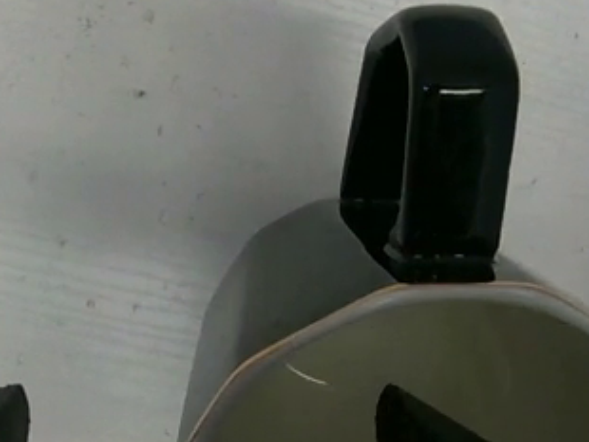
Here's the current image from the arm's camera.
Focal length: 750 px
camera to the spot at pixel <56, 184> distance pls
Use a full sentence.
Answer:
The spot at pixel <56, 184> lies at roughly 0.21m from the camera.
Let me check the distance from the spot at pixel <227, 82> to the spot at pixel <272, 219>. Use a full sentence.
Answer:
Measured in 3D, the distance from the spot at pixel <227, 82> to the spot at pixel <272, 219> is 0.04m.
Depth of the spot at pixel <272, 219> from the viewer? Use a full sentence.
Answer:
The spot at pixel <272, 219> lies at roughly 0.21m from the camera.
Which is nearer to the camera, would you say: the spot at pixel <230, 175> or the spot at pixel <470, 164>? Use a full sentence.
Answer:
Weighing the spot at pixel <230, 175> against the spot at pixel <470, 164> for camera distance, the nearer is the spot at pixel <470, 164>.
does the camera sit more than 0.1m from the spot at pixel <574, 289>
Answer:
Yep
